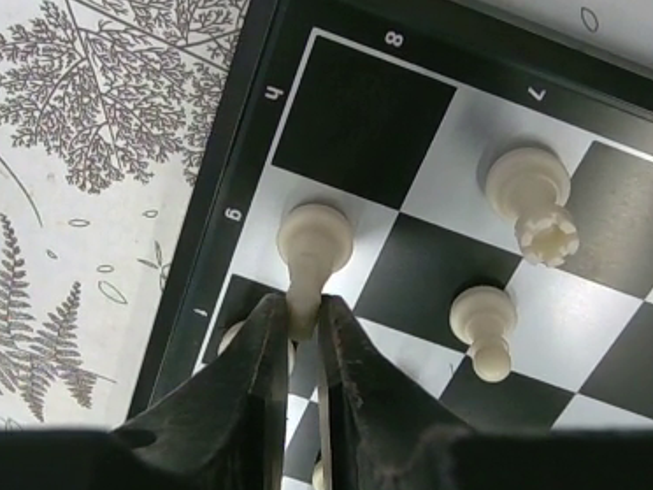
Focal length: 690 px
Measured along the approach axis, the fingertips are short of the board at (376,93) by 3.4 cm.
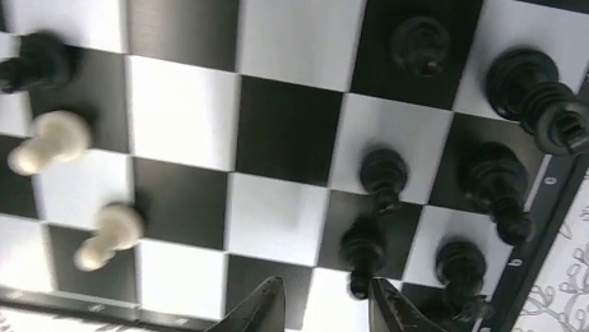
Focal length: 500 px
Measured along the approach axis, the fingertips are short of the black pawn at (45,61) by 4.1 cm.
